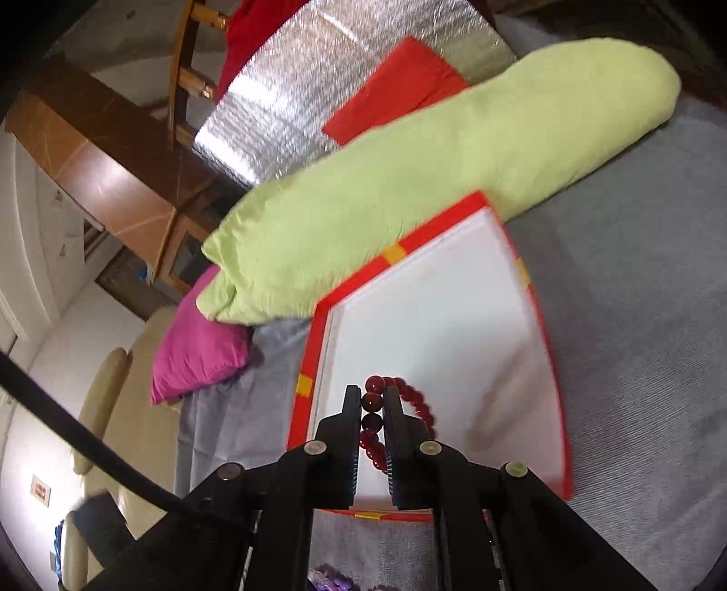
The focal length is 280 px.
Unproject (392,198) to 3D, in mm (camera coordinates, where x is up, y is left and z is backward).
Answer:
(132, -26, -283)

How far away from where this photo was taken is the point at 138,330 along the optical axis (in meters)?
3.349

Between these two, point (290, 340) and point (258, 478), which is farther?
point (290, 340)

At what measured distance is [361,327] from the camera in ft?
1.075

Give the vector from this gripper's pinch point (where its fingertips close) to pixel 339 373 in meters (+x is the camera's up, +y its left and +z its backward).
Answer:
(-0.023, 0.034, -0.184)

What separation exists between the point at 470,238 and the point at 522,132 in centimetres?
12.6

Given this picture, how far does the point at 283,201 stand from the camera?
0.364 meters

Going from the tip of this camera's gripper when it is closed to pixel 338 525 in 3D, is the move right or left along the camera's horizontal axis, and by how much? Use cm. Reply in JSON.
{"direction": "left", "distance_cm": 2.8}

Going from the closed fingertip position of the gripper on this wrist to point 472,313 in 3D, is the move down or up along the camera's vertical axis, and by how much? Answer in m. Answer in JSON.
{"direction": "up", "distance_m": 0.042}

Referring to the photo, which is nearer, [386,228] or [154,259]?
[386,228]

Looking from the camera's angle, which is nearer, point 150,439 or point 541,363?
point 541,363

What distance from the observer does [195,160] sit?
2.606 feet

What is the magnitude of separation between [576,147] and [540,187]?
0.062 m

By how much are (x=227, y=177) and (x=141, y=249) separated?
48.1 cm

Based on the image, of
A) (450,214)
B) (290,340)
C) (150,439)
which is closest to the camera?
(450,214)

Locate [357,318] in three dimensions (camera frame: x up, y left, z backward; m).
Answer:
(0.003, 0.014, -0.346)

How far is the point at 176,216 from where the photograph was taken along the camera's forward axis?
2.377 feet

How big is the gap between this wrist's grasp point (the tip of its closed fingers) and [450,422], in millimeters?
82

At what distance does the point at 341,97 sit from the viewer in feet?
2.070

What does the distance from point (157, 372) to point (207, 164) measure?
0.753 metres

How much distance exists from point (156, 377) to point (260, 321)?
1.285 ft

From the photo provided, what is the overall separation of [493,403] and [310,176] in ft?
1.150

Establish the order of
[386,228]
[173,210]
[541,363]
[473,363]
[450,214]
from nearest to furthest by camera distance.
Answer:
1. [541,363]
2. [473,363]
3. [450,214]
4. [386,228]
5. [173,210]

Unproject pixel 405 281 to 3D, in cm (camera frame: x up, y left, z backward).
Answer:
(4.4, -4.2, -31.0)

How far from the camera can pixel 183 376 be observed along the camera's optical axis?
0.560 meters

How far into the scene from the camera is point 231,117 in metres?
0.656

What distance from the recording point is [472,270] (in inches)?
9.32
